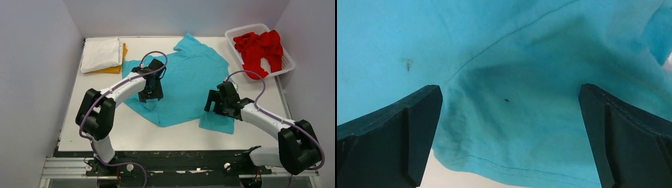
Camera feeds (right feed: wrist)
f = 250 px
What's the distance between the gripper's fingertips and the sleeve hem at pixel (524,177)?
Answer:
0.088 meters
